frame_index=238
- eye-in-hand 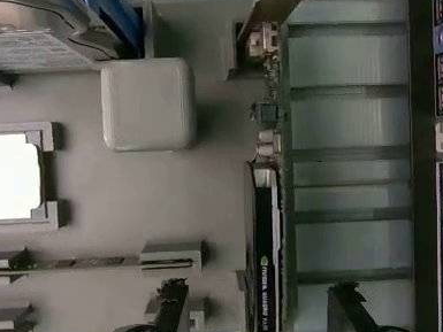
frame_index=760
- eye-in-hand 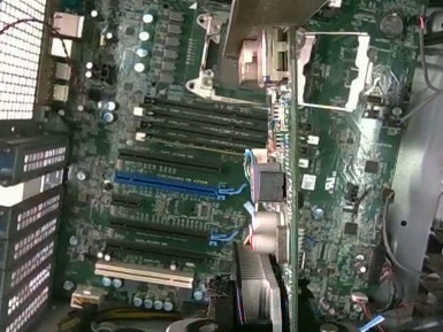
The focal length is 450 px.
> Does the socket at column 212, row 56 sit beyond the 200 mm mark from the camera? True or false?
true
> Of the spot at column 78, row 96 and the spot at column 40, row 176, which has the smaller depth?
the spot at column 40, row 176
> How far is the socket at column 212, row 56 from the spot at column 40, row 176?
169 mm
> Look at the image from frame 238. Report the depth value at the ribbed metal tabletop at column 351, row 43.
284 mm
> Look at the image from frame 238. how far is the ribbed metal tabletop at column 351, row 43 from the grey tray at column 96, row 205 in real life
190 mm
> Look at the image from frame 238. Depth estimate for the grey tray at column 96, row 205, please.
284 mm
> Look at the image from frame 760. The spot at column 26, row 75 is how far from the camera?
335 mm
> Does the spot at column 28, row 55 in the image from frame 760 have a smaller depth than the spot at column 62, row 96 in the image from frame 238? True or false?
false
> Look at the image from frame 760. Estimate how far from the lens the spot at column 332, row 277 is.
411 mm
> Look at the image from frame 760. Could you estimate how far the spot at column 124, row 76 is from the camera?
390 mm
